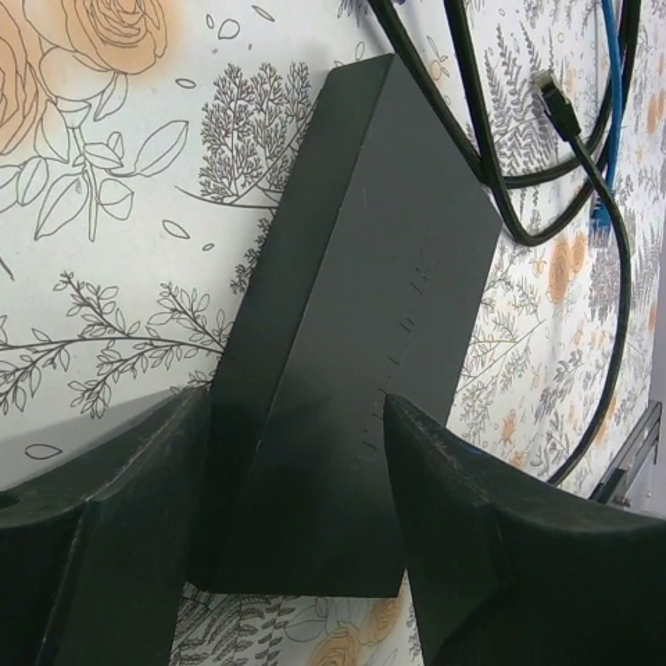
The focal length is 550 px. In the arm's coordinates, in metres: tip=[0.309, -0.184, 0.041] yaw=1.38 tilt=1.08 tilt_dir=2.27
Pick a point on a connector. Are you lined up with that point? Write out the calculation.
Connector: pixel (558, 107)
Going straight down, the gripper lands at: (295, 403)
Gap right in the picture ≈ 0.220 m
Gap up in the picture ≈ 0.128 m
Picture right, in the arm's axes = (cos(yaw), sin(yaw)) = (cos(1.38), sin(1.38)) = (0.190, 0.982)
Picture up, in the arm's axes = (-sin(yaw), cos(yaw)) = (-0.982, 0.190)
Move = gap right × picture right + gap up × picture up = 0.220 × (0.190, 0.982) + 0.128 × (-0.982, 0.190) = (-0.084, 0.240) m
New position = tip + move = (0.309, -0.184) + (-0.084, 0.240) = (0.225, 0.056) m
Length of the move = √((-0.084)² + 0.240²) = 0.254 m
Lined up (within 0.02 m)? 0.254 ≥ 0.02, so no
